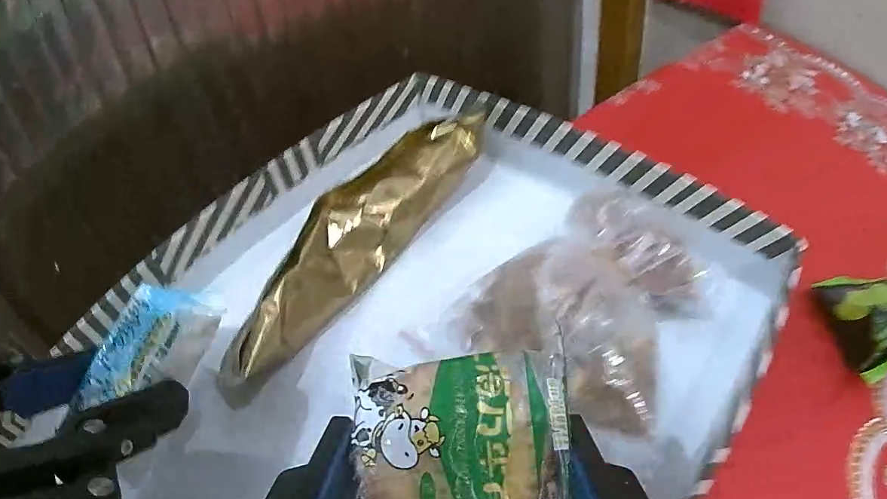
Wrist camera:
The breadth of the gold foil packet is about 4 cm.
